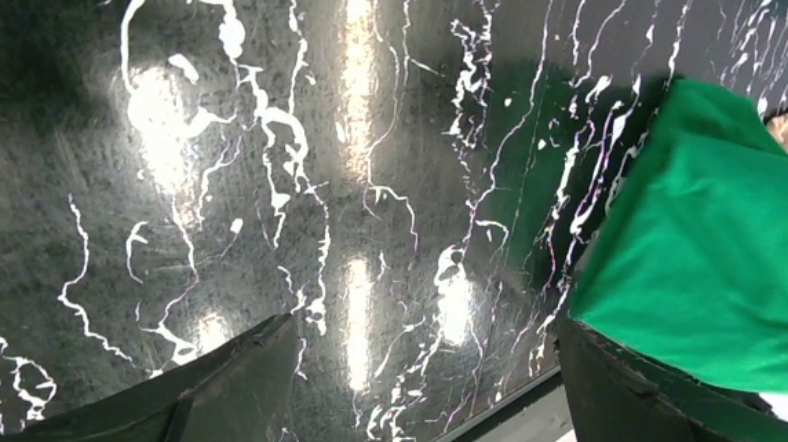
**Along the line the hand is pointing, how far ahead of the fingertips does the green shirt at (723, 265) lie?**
15.4 centimetres ahead.

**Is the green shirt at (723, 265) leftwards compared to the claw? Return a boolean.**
false

